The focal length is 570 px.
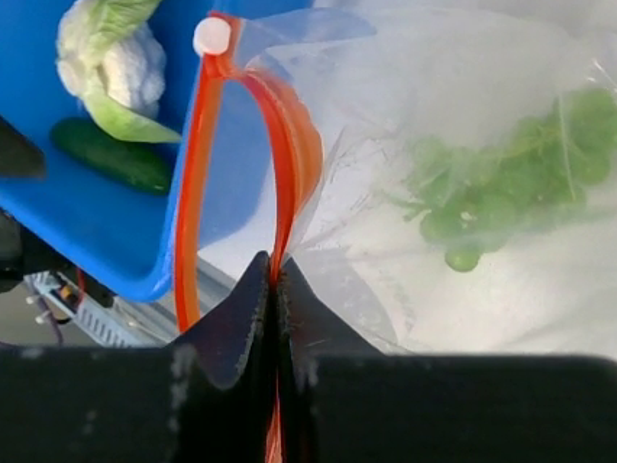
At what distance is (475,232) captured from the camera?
0.367 metres

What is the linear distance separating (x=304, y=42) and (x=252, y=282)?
30.3 centimetres

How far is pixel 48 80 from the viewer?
0.541 metres

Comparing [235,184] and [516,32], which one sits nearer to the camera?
[516,32]

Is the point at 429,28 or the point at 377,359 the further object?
the point at 429,28

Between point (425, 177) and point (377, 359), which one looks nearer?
point (377, 359)

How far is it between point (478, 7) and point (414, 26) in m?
0.042

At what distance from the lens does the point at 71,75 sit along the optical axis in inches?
17.79

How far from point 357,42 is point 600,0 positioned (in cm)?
15.0

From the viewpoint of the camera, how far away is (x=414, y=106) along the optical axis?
38.2 centimetres

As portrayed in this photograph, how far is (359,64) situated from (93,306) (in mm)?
395

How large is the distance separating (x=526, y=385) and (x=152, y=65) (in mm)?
473

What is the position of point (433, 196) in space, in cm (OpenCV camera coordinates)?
(8.2, -2.4, 37.6)

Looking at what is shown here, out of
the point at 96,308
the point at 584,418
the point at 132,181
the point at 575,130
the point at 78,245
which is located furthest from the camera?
the point at 96,308

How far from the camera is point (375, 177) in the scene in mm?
397

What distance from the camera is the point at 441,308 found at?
39.2 cm

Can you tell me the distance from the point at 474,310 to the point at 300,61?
0.204 meters

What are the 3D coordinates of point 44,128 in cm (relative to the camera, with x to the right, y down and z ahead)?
(-26.8, -10.5, 55.3)

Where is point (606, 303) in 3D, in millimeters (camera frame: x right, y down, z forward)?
(173, 41, 341)

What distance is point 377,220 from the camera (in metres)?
0.404

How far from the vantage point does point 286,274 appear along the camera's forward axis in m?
0.128

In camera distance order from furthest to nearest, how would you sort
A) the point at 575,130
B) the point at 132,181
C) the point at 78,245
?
the point at 132,181, the point at 78,245, the point at 575,130

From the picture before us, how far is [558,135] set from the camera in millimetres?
336
